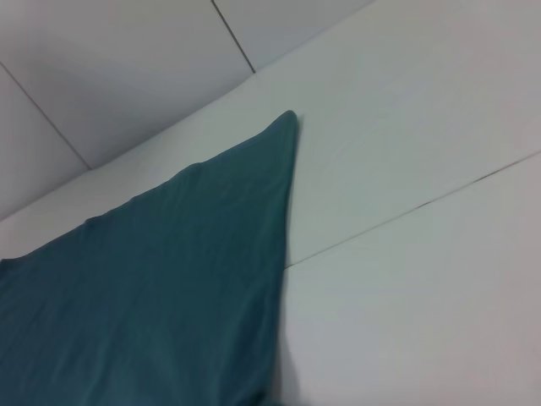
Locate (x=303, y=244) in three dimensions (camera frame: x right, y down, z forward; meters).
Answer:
(0.024, 0.033, 0.434)

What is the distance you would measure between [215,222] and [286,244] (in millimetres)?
134

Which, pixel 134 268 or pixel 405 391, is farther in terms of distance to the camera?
pixel 134 268

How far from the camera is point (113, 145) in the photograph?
3.407 ft

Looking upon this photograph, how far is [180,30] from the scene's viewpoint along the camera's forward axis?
92.8cm

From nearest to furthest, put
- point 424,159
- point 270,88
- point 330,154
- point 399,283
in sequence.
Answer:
1. point 399,283
2. point 424,159
3. point 330,154
4. point 270,88

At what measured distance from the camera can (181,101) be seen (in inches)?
39.19

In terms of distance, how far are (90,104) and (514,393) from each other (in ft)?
3.05

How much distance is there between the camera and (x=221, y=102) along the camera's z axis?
3.145 ft

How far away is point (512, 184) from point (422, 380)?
0.522 ft

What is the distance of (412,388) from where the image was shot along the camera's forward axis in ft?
0.88

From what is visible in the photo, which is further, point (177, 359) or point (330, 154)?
point (330, 154)

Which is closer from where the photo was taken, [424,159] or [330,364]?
[330,364]

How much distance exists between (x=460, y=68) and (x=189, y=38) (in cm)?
55.2

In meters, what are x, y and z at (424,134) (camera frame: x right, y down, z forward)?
(0.138, -0.066, 0.472)

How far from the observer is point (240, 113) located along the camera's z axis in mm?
834

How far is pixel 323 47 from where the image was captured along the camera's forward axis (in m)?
0.89

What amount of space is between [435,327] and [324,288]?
0.320ft

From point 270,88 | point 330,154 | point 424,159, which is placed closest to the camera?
point 424,159

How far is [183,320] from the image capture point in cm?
43.3

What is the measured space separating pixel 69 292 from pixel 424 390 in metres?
0.48

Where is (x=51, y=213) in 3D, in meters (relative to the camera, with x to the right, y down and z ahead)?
(-0.421, 0.015, 0.972)

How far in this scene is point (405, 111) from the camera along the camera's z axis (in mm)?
529
